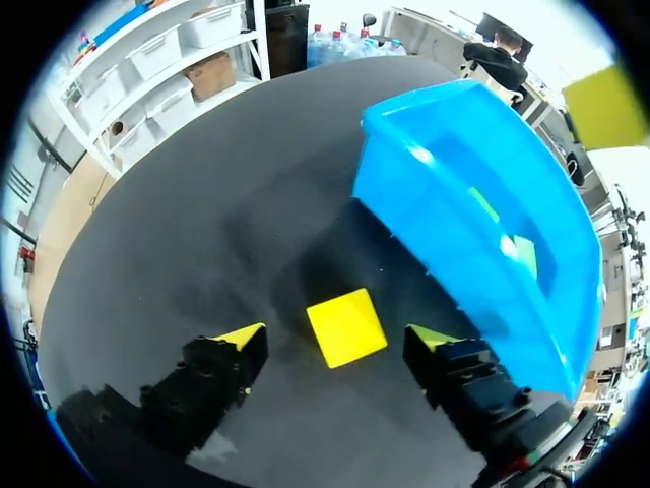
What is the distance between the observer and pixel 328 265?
13.3cm

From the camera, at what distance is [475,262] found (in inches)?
3.49

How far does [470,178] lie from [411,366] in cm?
16.8

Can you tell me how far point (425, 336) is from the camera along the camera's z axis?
9.0 cm

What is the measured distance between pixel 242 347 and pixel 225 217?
0.305 ft

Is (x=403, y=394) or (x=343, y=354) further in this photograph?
(x=403, y=394)

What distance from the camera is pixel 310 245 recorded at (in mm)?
136

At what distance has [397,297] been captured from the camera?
0.130 meters

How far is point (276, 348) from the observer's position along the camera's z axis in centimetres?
11.4

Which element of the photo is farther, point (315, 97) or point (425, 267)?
point (315, 97)

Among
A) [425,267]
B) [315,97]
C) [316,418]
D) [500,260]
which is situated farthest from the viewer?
[315,97]

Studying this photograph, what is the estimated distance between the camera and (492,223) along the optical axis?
0.069 meters

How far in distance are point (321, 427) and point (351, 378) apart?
41 mm

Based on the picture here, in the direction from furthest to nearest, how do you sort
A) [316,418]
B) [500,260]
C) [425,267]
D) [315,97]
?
[315,97] → [425,267] → [316,418] → [500,260]

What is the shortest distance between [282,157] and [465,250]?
0.144 metres

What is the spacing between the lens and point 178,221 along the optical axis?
0.131m

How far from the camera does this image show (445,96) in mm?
97

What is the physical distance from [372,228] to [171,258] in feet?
0.483

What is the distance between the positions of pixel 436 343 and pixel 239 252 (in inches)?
4.90

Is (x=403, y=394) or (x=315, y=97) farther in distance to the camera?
(x=315, y=97)

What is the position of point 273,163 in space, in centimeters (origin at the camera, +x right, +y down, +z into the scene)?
(-4.8, -6.7, 15.3)

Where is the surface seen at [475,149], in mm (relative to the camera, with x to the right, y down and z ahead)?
(150, -105, 174)

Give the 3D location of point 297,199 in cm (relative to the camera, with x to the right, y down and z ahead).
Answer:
(-2.6, -3.4, 14.5)
